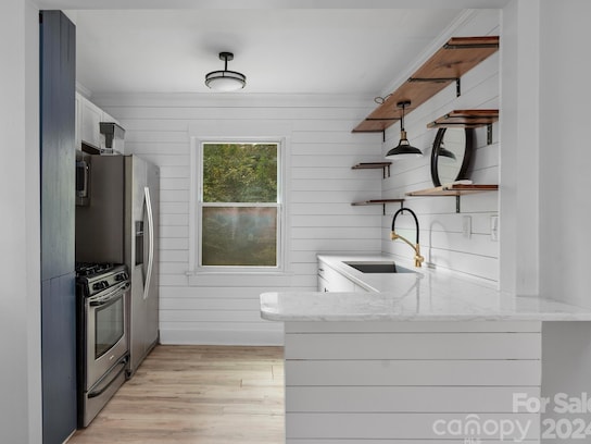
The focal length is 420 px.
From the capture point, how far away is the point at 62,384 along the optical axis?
2.28 metres

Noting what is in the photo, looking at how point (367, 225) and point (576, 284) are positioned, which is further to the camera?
point (367, 225)

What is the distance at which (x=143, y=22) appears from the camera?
2694 millimetres

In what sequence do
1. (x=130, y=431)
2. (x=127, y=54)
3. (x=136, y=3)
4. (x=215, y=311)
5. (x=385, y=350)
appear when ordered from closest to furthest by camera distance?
1. (x=385, y=350)
2. (x=136, y=3)
3. (x=130, y=431)
4. (x=127, y=54)
5. (x=215, y=311)

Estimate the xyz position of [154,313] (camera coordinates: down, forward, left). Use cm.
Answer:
(90, 405, 137)

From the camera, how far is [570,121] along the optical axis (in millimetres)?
1619

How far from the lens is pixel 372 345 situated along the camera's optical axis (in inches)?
60.6

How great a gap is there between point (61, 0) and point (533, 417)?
8.37ft

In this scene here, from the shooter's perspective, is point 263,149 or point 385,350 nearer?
point 385,350

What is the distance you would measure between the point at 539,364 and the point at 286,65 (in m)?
2.80

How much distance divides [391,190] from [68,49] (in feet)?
9.35

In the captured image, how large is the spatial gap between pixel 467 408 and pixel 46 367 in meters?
1.96

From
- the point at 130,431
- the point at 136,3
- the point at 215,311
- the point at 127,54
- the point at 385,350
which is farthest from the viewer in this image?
the point at 215,311

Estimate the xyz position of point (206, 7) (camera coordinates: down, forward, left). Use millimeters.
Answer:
(-960, 1875, 397)

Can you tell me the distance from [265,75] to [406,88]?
1.36 m

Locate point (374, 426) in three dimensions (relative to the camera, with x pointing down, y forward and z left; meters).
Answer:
(0.73, 1.53, -0.28)

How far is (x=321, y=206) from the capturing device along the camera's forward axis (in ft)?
14.1

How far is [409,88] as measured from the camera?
114 inches

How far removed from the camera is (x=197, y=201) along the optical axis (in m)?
4.27

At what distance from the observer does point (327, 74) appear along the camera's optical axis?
145 inches

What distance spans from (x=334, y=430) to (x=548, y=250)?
1.11 m

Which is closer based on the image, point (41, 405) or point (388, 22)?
point (41, 405)

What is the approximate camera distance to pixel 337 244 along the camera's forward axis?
4323 mm
